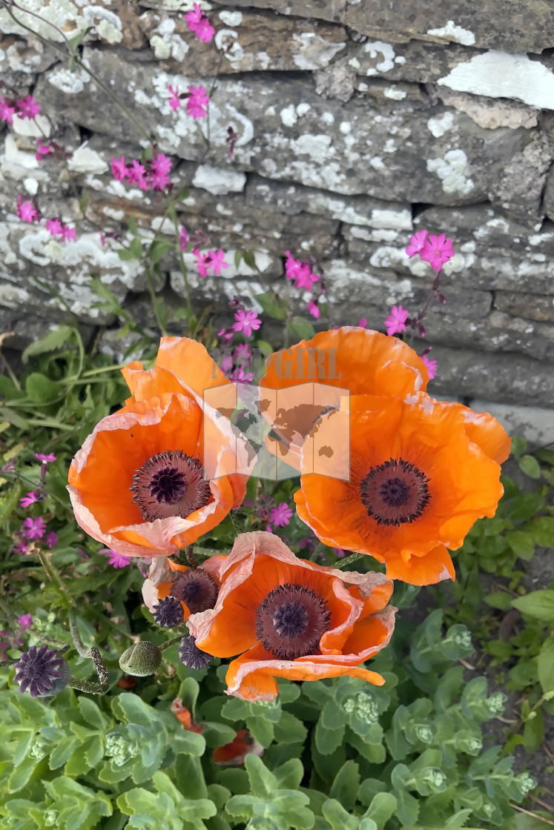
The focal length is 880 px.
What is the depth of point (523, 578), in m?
1.013
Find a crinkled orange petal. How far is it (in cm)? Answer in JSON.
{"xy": [265, 670], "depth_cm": 47.4}
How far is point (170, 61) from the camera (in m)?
0.773
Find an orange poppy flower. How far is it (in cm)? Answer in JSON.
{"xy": [403, 482], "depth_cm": 54.1}
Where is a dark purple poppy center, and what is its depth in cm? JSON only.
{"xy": [170, 485], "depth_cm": 52.4}
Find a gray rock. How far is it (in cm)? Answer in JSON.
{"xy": [304, 133], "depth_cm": 78.5}
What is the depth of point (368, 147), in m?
0.779
